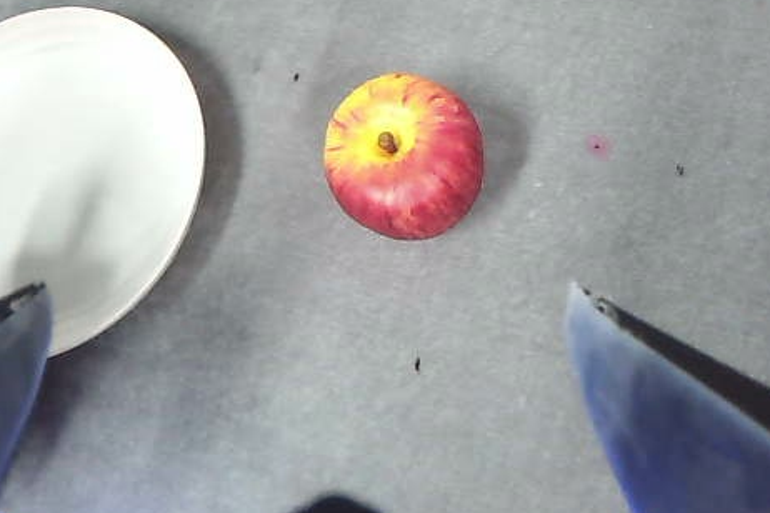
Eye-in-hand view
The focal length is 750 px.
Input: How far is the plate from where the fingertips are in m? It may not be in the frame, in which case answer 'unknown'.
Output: 0.335 m, roughly.
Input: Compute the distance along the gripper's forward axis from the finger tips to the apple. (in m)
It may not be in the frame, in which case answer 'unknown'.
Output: 0.177 m more.
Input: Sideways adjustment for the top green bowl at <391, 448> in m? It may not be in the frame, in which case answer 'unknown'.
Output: unknown
